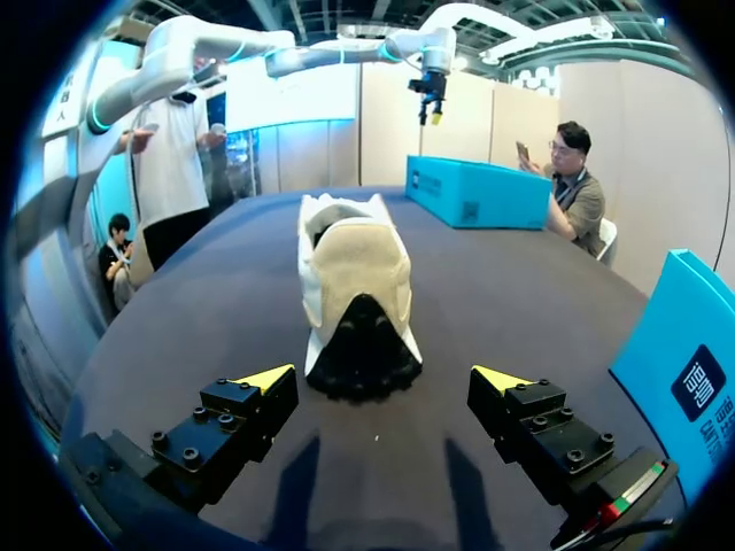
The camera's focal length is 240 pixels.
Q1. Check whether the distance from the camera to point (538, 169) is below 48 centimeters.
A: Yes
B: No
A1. B: No

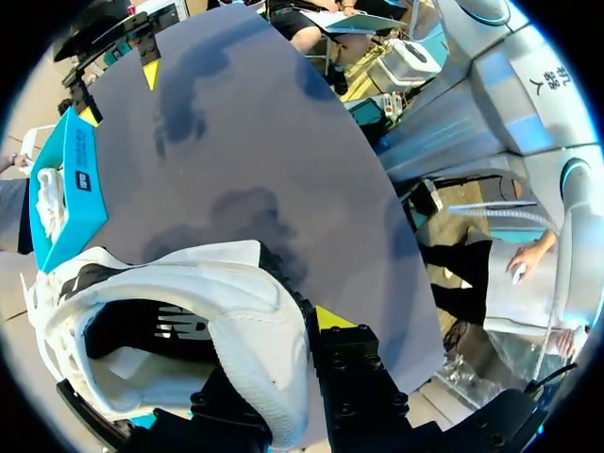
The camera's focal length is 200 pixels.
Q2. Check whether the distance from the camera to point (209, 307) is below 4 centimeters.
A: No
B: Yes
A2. A: No

